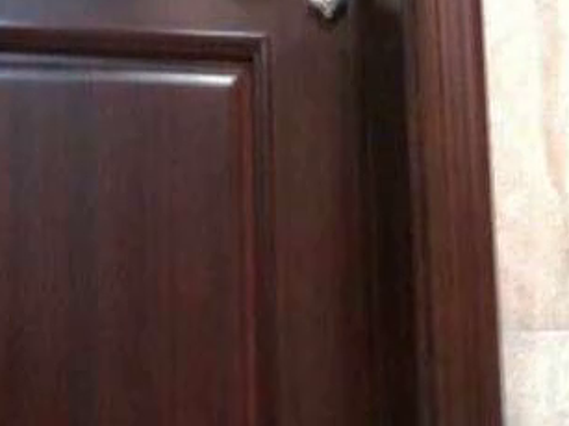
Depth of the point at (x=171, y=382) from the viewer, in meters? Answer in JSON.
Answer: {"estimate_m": 0.637}
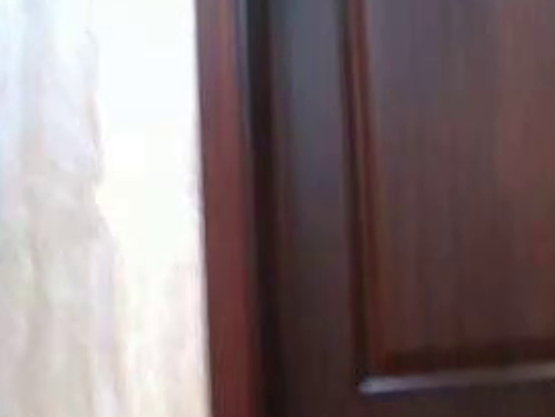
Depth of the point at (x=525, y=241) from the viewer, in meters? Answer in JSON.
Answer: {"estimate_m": 0.962}
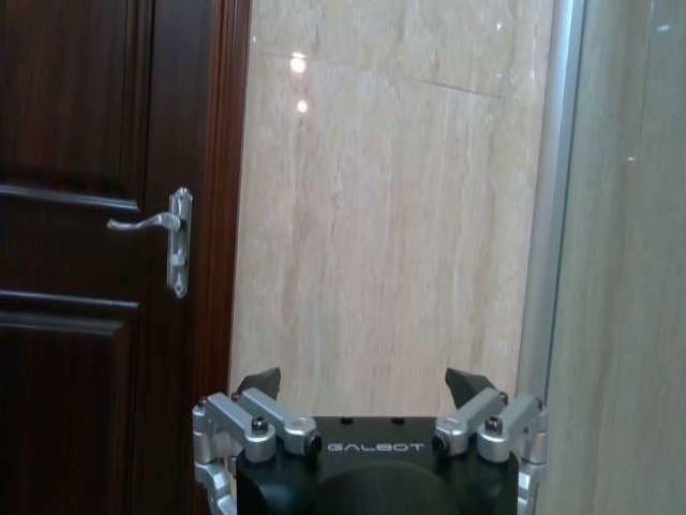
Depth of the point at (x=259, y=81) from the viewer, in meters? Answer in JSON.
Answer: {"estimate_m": 0.561}
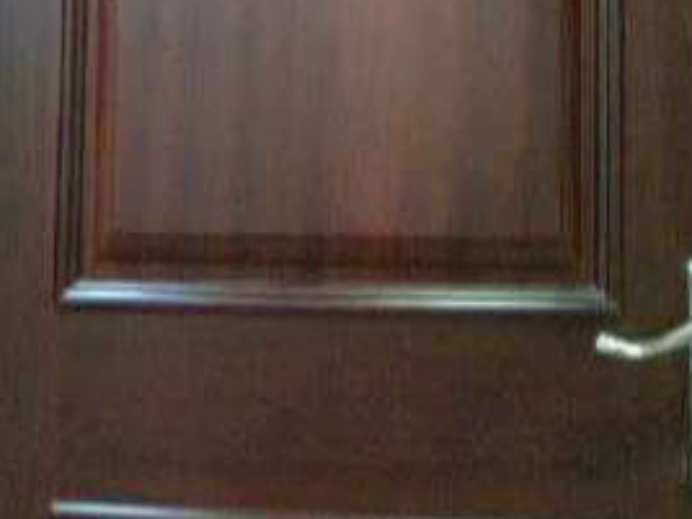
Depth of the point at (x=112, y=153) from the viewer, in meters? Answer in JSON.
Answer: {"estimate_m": 0.690}
